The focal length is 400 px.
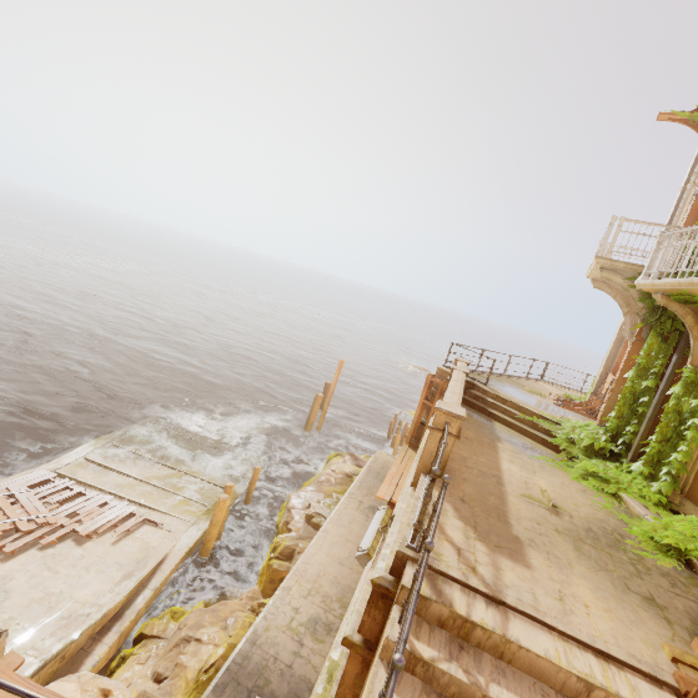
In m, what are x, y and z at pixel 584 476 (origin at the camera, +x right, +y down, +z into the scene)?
(5.32, 2.88, 9.34)

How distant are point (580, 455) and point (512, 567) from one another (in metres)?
6.09

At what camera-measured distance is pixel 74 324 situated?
36.0 metres

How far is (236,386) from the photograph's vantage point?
32860mm

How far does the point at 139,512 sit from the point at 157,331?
31677 millimetres

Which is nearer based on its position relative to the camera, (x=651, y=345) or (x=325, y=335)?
(x=651, y=345)

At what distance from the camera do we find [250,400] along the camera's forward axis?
101ft

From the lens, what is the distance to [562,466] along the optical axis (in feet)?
32.3

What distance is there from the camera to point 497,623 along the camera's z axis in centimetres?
420

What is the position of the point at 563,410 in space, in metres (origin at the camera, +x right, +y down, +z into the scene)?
(7.43, 2.13, 14.31)

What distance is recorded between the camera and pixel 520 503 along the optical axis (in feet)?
23.2

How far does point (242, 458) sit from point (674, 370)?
17710 millimetres

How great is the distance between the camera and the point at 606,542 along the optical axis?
21.7 feet

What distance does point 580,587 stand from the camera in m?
5.19

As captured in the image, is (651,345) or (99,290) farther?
(99,290)

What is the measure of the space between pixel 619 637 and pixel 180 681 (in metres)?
8.16

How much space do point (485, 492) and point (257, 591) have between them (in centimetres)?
883

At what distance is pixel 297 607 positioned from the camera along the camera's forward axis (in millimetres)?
9079

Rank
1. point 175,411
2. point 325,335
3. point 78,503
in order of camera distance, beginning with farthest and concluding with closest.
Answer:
point 325,335
point 175,411
point 78,503

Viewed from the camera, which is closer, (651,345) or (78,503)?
(651,345)

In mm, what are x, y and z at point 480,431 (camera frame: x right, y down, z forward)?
(3398, 2154, 10654)

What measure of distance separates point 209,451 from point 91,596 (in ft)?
34.2

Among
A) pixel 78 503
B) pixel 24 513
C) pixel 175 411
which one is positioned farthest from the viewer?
pixel 175 411
